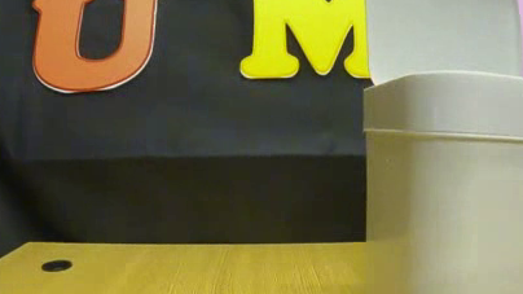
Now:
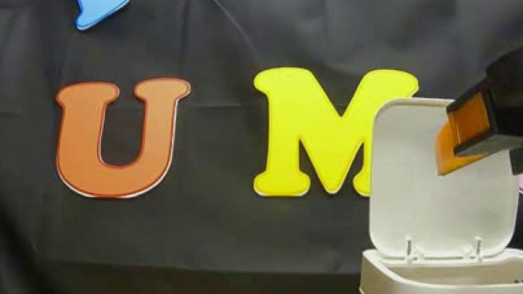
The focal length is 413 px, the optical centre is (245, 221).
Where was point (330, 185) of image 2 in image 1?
[320, 67]
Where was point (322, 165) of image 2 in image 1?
[311, 47]
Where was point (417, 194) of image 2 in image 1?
[419, 38]
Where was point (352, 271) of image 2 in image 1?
[350, 151]
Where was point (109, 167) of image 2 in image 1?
[88, 61]
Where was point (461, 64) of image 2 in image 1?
out of view
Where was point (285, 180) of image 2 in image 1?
[272, 62]
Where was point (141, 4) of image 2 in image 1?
out of view
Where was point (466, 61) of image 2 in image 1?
out of view
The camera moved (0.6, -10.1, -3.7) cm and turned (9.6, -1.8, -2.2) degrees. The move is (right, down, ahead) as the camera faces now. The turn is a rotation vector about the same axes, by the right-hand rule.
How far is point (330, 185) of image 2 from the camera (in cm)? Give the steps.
In image 1: (320, 67)
Lens distortion: too large to triangulate
Depth ≈ 74.1 cm
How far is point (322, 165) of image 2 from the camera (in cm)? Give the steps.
In image 1: (311, 47)
Lens distortion: too large to triangulate
Depth ≈ 74.4 cm
